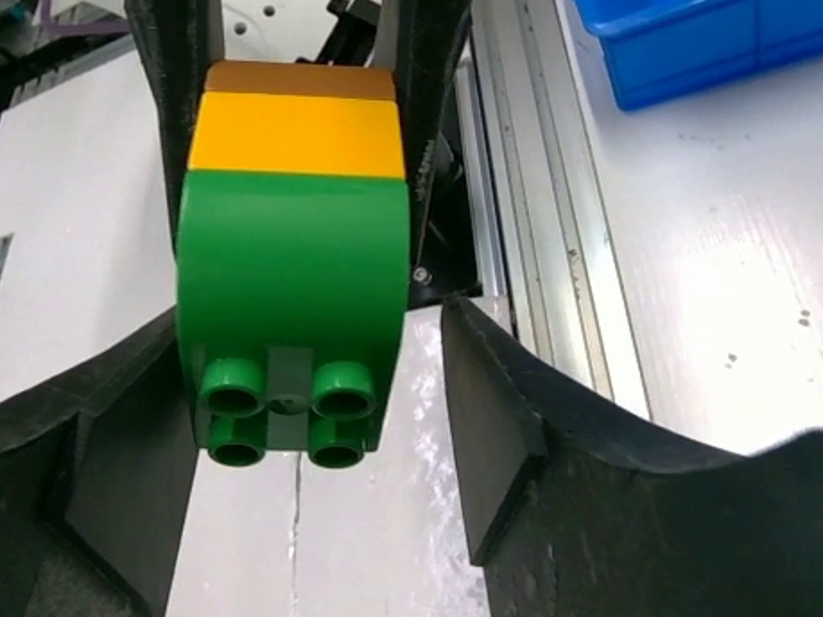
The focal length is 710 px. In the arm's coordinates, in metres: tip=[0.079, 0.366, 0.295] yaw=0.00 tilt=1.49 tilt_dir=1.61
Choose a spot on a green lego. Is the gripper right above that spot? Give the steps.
Green lego: pixel (293, 260)
Where the gripper would land: (594, 545)
Offset right in the picture ~ 0.021 m (measured parallel to the ground, though from here the point appears left of the landing spot)
Offset up in the picture ~ -0.020 m (measured parallel to the ground, though from here the point appears above the landing spot)
Picture right, in the arm's axes = (cos(yaw), sin(yaw)) = (cos(0.00), sin(0.00)) = (1.000, 0.000)
Picture up, in the arm's axes = (-sin(yaw), cos(yaw)) = (0.000, 1.000)
Move = offset right * picture right + offset up * picture up = 0.021 * (1.000, 0.000) + (-0.020) * (0.000, 1.000) = (0.021, -0.020) m
New position = tip + move = (0.079, 0.366) + (0.021, -0.020) = (0.100, 0.346) m
Length of the move = sqrt(0.021**2 + (-0.020)**2) = 0.029 m
Lined up (within 0.02 m)? 0.029 >= 0.02, so no
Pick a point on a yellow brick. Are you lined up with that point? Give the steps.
Yellow brick: pixel (293, 135)
Where the gripper would land: (594, 545)
Offset right in the picture ~ 0.021 m (measured parallel to the ground, though from here the point appears left of the landing spot)
Offset up in the picture ~ 0.001 m
Picture right, in the arm's axes = (cos(yaw), sin(yaw)) = (cos(0.00), sin(0.00)) = (1.000, 0.000)
Picture up, in the arm's axes = (-sin(yaw), cos(yaw)) = (0.000, 1.000)
Move = offset right * picture right + offset up * picture up = 0.021 * (1.000, 0.000) + 0.001 * (0.000, 1.000) = (0.021, 0.001) m
New position = tip + move = (0.079, 0.366) + (0.021, 0.001) = (0.100, 0.367) m
Length of the move = sqrt(0.021**2 + 0.001**2) = 0.021 m
Lined up (within 0.02 m)? 0.021 >= 0.02, so no
